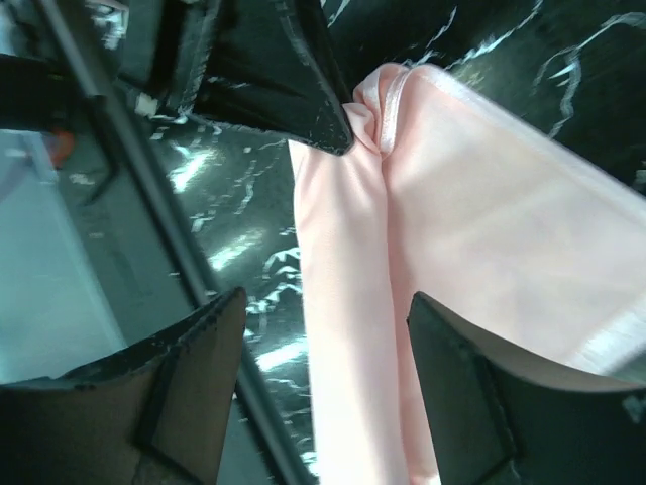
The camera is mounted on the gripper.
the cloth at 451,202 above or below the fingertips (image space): above
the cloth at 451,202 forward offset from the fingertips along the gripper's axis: 67mm
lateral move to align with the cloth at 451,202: 66mm right
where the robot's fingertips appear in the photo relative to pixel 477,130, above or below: below
